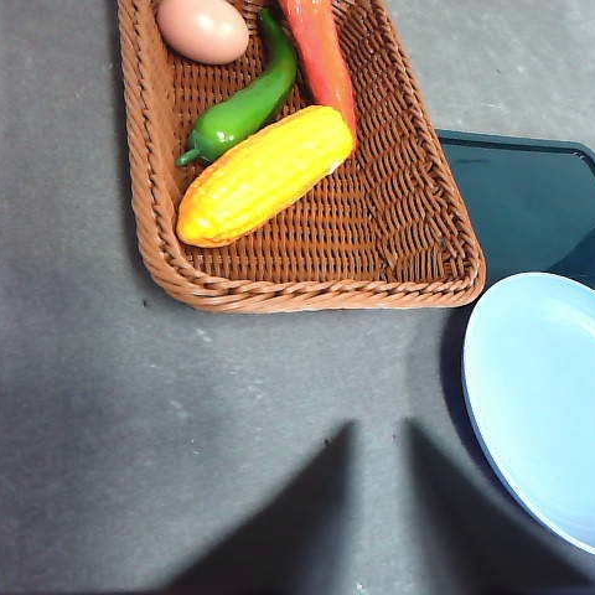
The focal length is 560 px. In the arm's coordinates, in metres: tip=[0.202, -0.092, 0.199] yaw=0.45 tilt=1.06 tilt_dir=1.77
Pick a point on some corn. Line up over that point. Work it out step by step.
Corn: pixel (260, 176)
Where the gripper would land: (222, 588)
Offset right in the image ≈ -0.024 m, after correcting for the viewing angle (in raw pixels, the point is right of the landing spot)
Offset up in the image ≈ 0.195 m
Image right, in the arm's axes = (cos(yaw), sin(yaw)) = (cos(0.45), sin(0.45)) = (0.900, 0.435)
Image up, in the arm's axes = (-sin(yaw), cos(yaw)) = (-0.435, 0.900)
Move = offset right · image right + offset up · image up = -0.024 · (0.900, 0.435) + 0.195 · (-0.435, 0.900) = (-0.106, 0.165) m
Goal = tip + move = (0.202, -0.092) + (-0.106, 0.165) = (0.096, 0.073) m
Distance to move = √((-0.106)² + 0.165²) = 0.196 m
Already lined up (within 0.02 m)? 0.196 ≥ 0.02, so no
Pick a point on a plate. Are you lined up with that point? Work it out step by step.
Plate: pixel (583, 422)
Where the gripper would land: (222, 588)
Offset right in the image ≈ 0.239 m
Offset up in the image ≈ 0.123 m
Image right, in the arm's axes = (cos(yaw), sin(yaw)) = (cos(0.45), sin(0.45)) = (0.900, 0.435)
Image up, in the arm's axes = (-sin(yaw), cos(yaw)) = (-0.435, 0.900)
Move = offset right · image right + offset up · image up = 0.239 · (0.900, 0.435) + 0.123 · (-0.435, 0.900) = (0.162, 0.215) m
Goal = tip + move = (0.202, -0.092) + (0.162, 0.215) = (0.364, 0.123) m
Distance to move = √(0.162² + 0.215²) = 0.269 m
Lined up (within 0.02 m)? 0.269 ≥ 0.02, so no
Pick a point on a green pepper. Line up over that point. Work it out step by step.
Green pepper: pixel (236, 118)
Where the gripper would land: (222, 588)
Offset right in the image ≈ -0.043 m, after correcting for the viewing angle (in raw pixels, the point is right of the landing spot)
Offset up in the image ≈ 0.249 m
Image right, in the arm's axes = (cos(yaw), sin(yaw)) = (cos(0.45), sin(0.45)) = (0.900, 0.435)
Image up, in the arm's axes = (-sin(yaw), cos(yaw)) = (-0.435, 0.900)
Move = offset right · image right + offset up · image up = -0.043 · (0.900, 0.435) + 0.249 · (-0.435, 0.900) = (-0.147, 0.205) m
Goal = tip + move = (0.202, -0.092) + (-0.147, 0.205) = (0.055, 0.113) m
Distance to move = √((-0.147)² + 0.205²) = 0.252 m
Already lined up (within 0.02 m)? 0.252 ≥ 0.02, so no
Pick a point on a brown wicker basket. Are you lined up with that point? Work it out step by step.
Brown wicker basket: pixel (381, 236)
Where the gripper would land: (222, 588)
Offset right in the image ≈ 0.069 m
Offset up in the image ≈ 0.221 m
Image right, in the arm's axes = (cos(yaw), sin(yaw)) = (cos(0.45), sin(0.45)) = (0.900, 0.435)
Image up, in the arm's axes = (-sin(yaw), cos(yaw)) = (-0.435, 0.900)
Move = offset right · image right + offset up · image up = 0.069 · (0.900, 0.435) + 0.221 · (-0.435, 0.900) = (-0.034, 0.229) m
Goal = tip + move = (0.202, -0.092) + (-0.034, 0.229) = (0.168, 0.137) m
Distance to move = √((-0.034)² + 0.229²) = 0.232 m
Lined up (within 0.02 m)? 0.232 ≥ 0.02, so no
